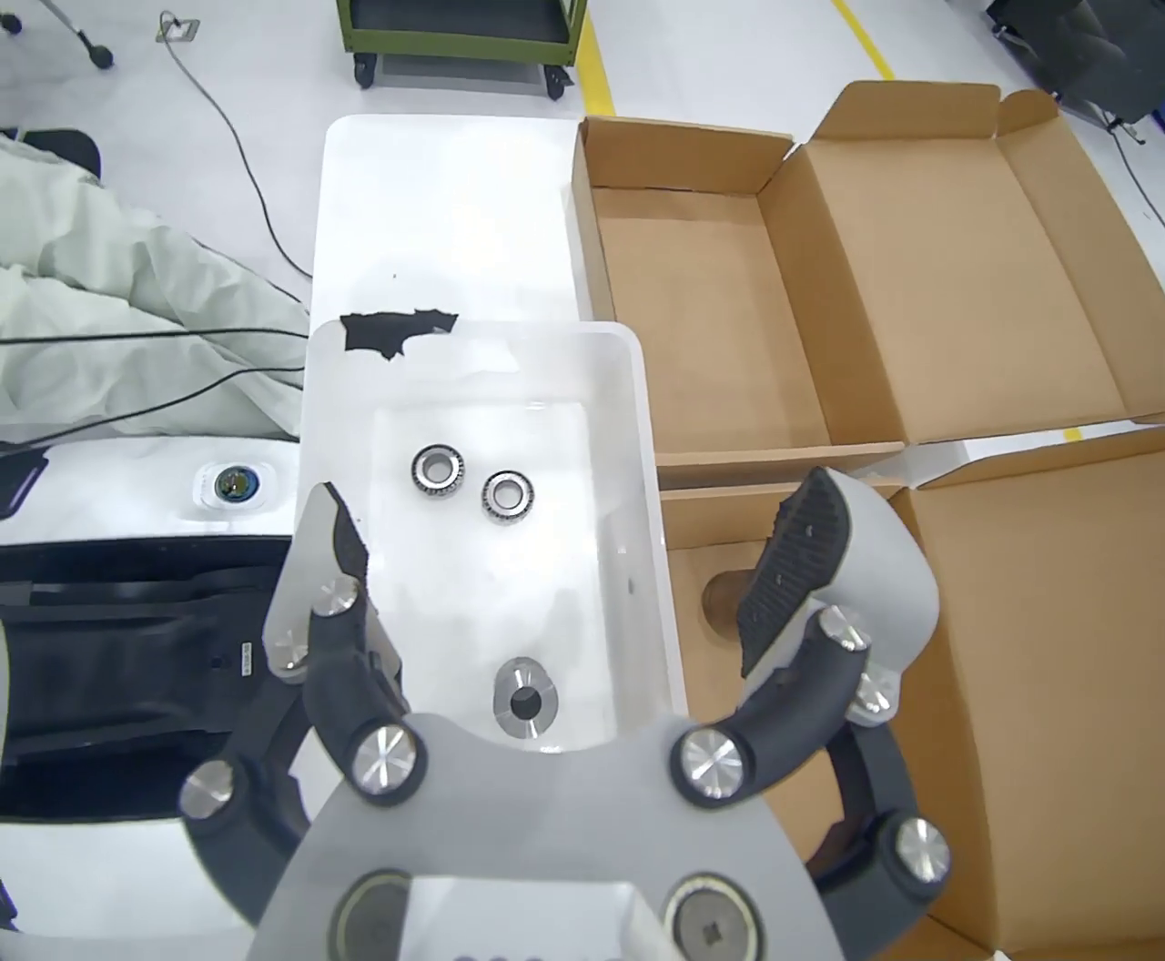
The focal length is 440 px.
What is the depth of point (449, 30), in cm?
111.3
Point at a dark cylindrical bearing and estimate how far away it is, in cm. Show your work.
Location: (439, 469)
Opposite edges: (411, 470), (464, 470)
Size in the image = 464 - 411 = 53 px
True size ≈ 3.7 cm
Depth = focal length × true size / size in the image = 440 × 3.7 / 53 = 30.7 cm
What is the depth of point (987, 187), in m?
0.362
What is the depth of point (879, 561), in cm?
7.9
